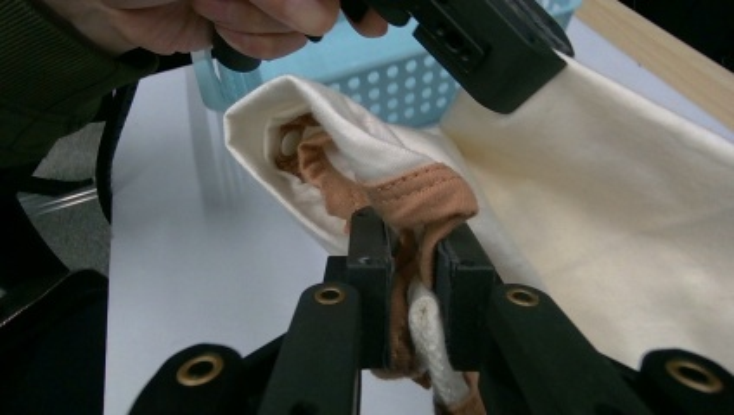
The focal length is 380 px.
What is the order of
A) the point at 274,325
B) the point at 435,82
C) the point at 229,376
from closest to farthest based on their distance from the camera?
the point at 229,376
the point at 274,325
the point at 435,82

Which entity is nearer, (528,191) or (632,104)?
(632,104)

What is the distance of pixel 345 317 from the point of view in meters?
0.063

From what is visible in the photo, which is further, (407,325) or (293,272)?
(293,272)

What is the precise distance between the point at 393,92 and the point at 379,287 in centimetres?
24.2

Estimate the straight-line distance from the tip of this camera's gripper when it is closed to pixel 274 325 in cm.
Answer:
16.7

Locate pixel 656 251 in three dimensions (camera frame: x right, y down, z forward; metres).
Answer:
(0.071, 0.011, 0.091)

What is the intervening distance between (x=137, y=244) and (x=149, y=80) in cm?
21.4

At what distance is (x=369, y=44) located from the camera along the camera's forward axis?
397 mm

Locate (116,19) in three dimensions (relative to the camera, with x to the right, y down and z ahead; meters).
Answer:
(-0.112, -0.084, 0.167)

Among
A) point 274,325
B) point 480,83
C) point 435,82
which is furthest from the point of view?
point 435,82

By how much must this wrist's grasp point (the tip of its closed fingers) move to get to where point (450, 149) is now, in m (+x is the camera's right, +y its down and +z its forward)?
(0.020, -0.027, 0.018)

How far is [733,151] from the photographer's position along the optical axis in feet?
0.254

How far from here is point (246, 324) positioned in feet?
0.817

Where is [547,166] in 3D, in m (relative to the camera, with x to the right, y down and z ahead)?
(0.049, -0.011, 0.102)

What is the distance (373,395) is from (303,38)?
196 mm

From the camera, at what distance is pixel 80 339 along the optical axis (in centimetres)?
29.8

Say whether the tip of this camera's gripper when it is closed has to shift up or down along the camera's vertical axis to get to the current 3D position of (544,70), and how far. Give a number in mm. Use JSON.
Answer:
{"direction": "up", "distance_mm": 44}

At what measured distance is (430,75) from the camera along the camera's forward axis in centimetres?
29.0

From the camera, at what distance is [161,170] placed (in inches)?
13.16

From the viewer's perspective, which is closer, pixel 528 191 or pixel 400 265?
pixel 400 265

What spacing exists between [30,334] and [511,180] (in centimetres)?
38.8

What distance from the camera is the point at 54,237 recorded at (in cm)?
104.4

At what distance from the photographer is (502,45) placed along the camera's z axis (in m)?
0.101

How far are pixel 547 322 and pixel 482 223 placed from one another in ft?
0.147

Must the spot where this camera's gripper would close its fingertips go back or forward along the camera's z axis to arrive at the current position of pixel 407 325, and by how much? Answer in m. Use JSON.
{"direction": "back", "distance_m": 0.029}

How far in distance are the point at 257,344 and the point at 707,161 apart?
0.775 feet
